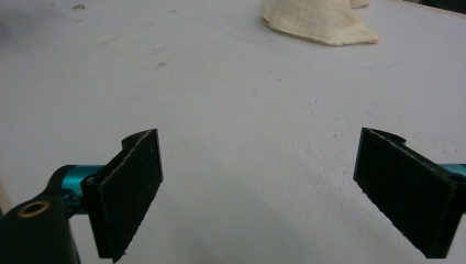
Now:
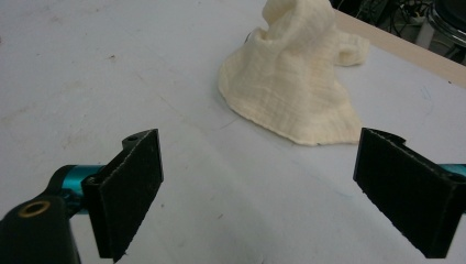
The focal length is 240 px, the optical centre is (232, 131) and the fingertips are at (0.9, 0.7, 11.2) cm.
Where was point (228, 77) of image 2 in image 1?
[269, 5]
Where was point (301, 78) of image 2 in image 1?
out of view
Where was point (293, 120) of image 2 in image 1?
[324, 25]
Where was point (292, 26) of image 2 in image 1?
out of view
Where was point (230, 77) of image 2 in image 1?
[272, 4]
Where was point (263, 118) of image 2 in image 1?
[299, 29]
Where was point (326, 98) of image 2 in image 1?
[345, 16]
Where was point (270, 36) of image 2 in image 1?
out of view
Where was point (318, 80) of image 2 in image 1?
[338, 1]
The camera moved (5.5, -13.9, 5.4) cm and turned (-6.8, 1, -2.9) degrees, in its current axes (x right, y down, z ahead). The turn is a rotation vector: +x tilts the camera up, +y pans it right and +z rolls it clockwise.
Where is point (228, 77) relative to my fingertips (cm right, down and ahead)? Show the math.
In image 1: (269, 5)
Lens distortion: small
Corrected for the turn = (269, 5) rotated by (6.8, -1, 2.9) degrees = (275, -31)
Parallax in y = -31 − 77 = -108 px
Pixels from centre = -31 − 131 = -162 px
Depth = (focal length × move down − pixels from centre × move ahead) / parallax = (240 × (-13.9) − (-162) × 5.4) / (-108) = (-3336 − (-874.8)) / (-108) = -2461.2 / (-108) = 22.8 cm
Right of the camera = (x − centre x) × depth / focal length = (228 − 232) × 22.8 / 240 = -0.4 cm
Down from the camera = (y − centre y) × depth / focal length = (77 − 131) × 22.8 / 240 = -5.1 cm
From the fingertips = (right, down, depth) − fingertips = (-0.4, -5.1, 22.8) − (0.9, 0.7, 11.2) = (-1.3, -5.8, 11.6) cm
Is that point where the fingertips would close? no
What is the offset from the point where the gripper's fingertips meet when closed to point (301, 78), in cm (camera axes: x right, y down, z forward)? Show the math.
In image 1: out of view, so can't triangulate
Depth by eye ≈ 19.8 cm
Right of the camera = (x − centre x) × depth / focal length = (301 − 232) × 19.8 / 240 = 5.7 cm
Down from the camera = (y − centre y) × depth / focal length = (78 − 131) × 19.8 / 240 = -4.4 cm
From the fingertips = (right, down, depth) − fingertips = (5.7, -4.4, 19.8) − (0.9, 0.7, 11.2) = (4.8, -5.1, 8.6) cm
Is that point where the fingertips would close? no
